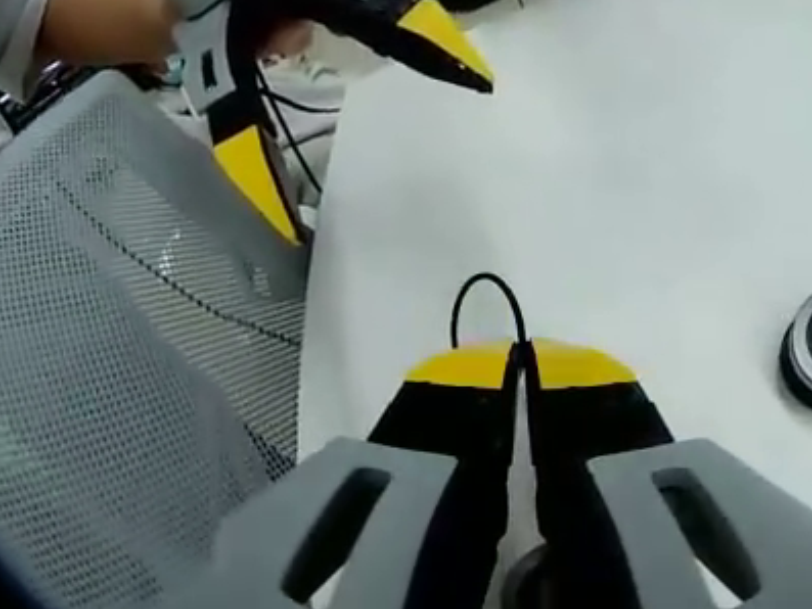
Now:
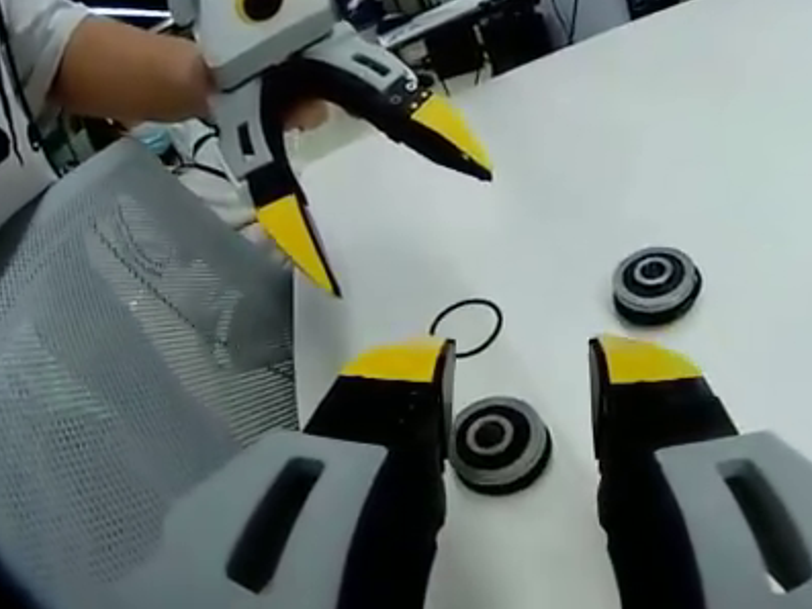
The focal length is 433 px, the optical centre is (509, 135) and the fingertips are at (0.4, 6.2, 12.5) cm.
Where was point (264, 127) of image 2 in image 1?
[230, 54]
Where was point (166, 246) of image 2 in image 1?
[141, 196]
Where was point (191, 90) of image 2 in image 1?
[162, 24]
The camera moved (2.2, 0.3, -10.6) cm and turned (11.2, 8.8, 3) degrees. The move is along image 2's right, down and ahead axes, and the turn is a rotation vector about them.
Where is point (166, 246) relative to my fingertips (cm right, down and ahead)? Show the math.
Same point in image 1: (141, 196)
Lens distortion: too large to triangulate
Depth by eye ≈ 22.4 cm
Right of the camera ≈ -23.9 cm
Down from the camera ≈ 7.7 cm
Offset = (right, down, depth) - fingertips = (-23.9, 7.7, 22.4) - (0.4, 6.2, 12.5) = (-24.3, 1.5, 9.9) cm
Would the fingertips close on that exact spot? no
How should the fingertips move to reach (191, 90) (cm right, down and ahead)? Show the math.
Same point in image 1: (162, 24)
Lens distortion: too large to triangulate
Depth by eye ≈ 22.9 cm
Right of the camera ≈ -21.0 cm
Down from the camera ≈ -3.0 cm
Offset = (right, down, depth) - fingertips = (-21.0, -3.0, 22.9) - (0.4, 6.2, 12.5) = (-21.4, -9.2, 10.4) cm
Would the fingertips close on that exact spot? no
